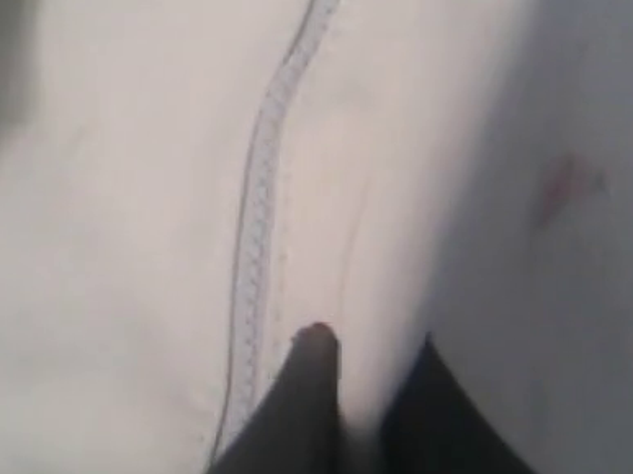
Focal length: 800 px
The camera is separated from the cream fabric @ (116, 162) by 204 millimetres.
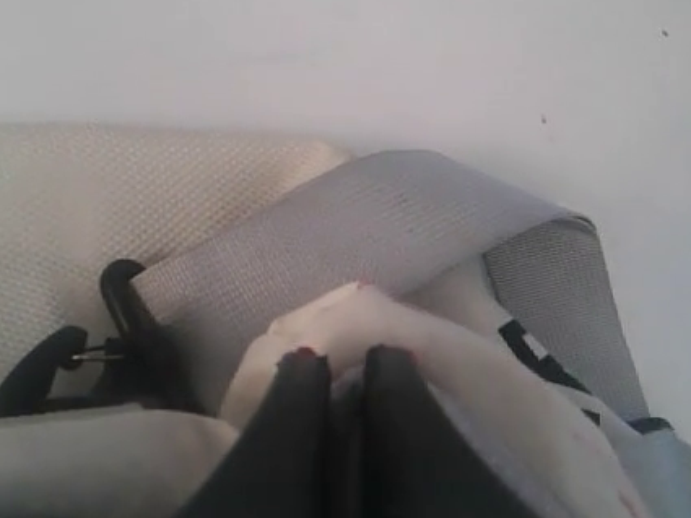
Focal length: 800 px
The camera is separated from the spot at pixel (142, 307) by 209 millimetres.
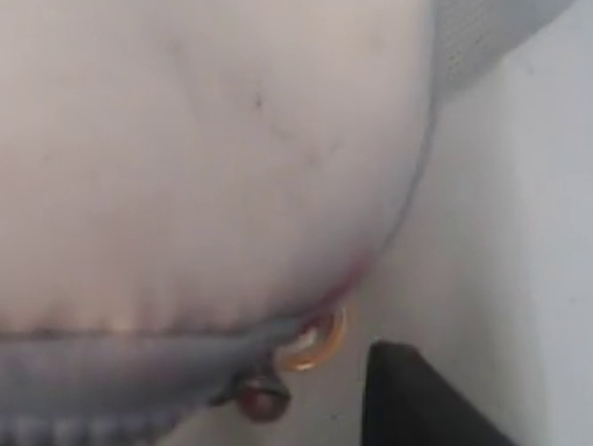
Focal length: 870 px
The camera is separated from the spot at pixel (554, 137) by 234 millimetres.
